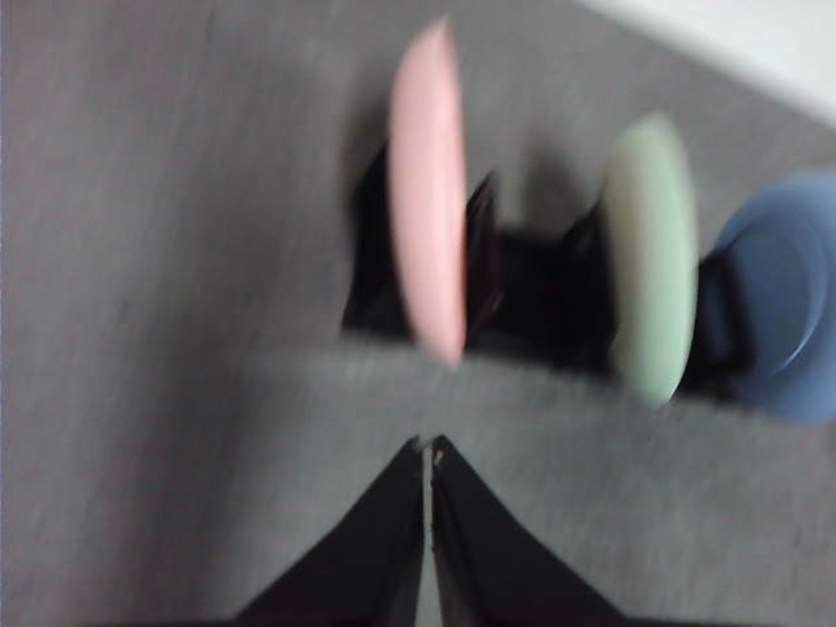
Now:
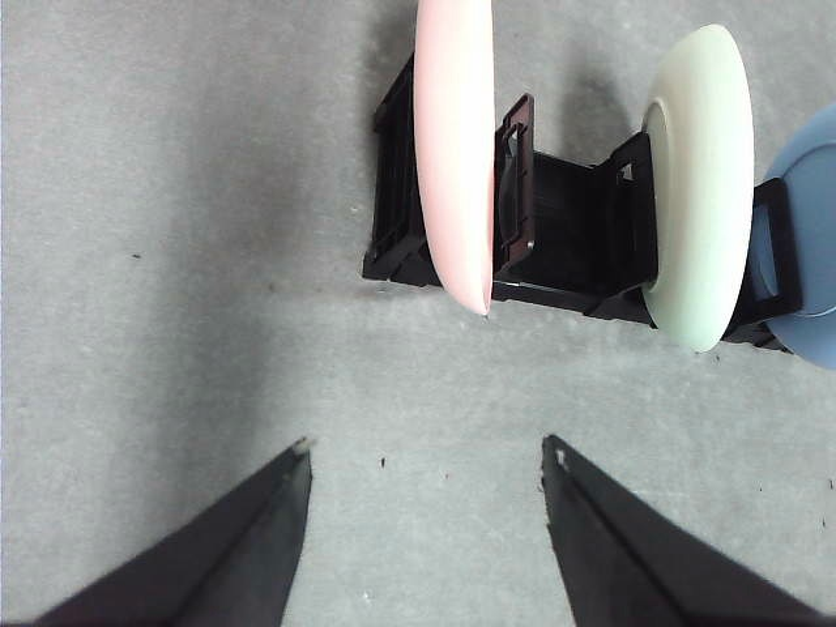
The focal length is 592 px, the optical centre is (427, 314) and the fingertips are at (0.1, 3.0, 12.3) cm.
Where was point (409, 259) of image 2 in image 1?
[387, 312]
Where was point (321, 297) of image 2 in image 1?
[303, 346]
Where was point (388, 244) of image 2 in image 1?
[367, 299]
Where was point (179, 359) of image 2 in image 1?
[163, 402]
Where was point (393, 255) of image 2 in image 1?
[372, 309]
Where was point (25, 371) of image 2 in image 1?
[12, 411]
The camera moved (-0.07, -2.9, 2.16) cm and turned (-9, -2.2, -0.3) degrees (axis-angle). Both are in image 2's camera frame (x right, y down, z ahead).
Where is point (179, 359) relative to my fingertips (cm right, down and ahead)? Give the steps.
Same point in image 1: (163, 402)
Lens distortion: small
Without the rotation = (163, 402) rotated by (9, 2.2, 0.3) degrees = (192, 306)
Parallax in y = 306 - 359 = -53 px
Pixels from centre = 306 - 314 = -8 px
Depth = (focal length * move down - pixels from centre * move ahead) / parallax = (592 * (-2.9) - (-8) * 2.16) / (-53) = (-1716.8 - (-17.28)) / (-53) = -1699.52 / (-53) = 32.1 cm
Right of the camera = (x - centre x) * depth / focal length = (179 - 427) * 32.1 / 592 = -13.4 cm
Down from the camera = (y - centre y) * depth / focal length = (359 - 314) * 32.1 / 592 = 2.4 cm
Offset = (right, down, depth) - fingertips = (-13.4, 2.4, 32.1) - (0.1, 3.0, 12.3) = (-13.5, -0.6, 19.8) cm
Would closing now pinch that exact spot? no
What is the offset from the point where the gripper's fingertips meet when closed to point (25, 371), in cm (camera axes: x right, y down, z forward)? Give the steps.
Same point in image 1: (12, 411)
Lens distortion: small
Without the rotation = (12, 411) rotated by (9, 2.2, 0.3) degrees = (50, 314)
Parallax in y = 314 - 371 = -57 px
Pixels from centre = 314 - 314 = 0 px
Depth = (focal length * move down - pixels from centre * move ahead) / parallax = (592 * (-2.9) - 0 * 2.16) / (-57) = (-1716.8 - 0) / (-57) = -1716.8 / (-57) = 30.1 cm
Right of the camera = (x - centre x) * depth / focal length = (25 - 427) * 30.1 / 592 = -20.4 cm
Down from the camera = (y - centre y) * depth / focal length = (371 - 314) * 30.1 / 592 = 2.9 cm
Offset = (right, down, depth) - fingertips = (-20.4, 2.9, 30.1) - (0.1, 3.0, 12.3) = (-20.5, -0.1, 17.8) cm
Would closing now pinch that exact spot? no
